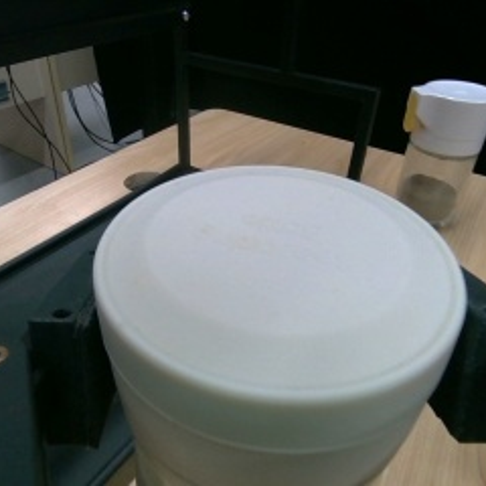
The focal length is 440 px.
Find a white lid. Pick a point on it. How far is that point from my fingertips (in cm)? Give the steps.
Where the fingertips would meet: at (248, 272), depth ~ 11.4 cm
White lid: at (280, 292), depth ~ 6.6 cm
Forward = object depth - fingertip depth = 6.6 - 11.4 = -4.8 cm
Right of the fingertips ~ 0.1 cm
Down from the fingertips ~ 0.0 cm
Straight-line distance = sqrt(forward**2 + right**2 + down**2) = sqrt((-4.8)**2 + 0.1**2 + 0.0**2) = 4.8 cm
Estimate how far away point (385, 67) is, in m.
0.765
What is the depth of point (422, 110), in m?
0.389
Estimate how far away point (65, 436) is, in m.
0.075
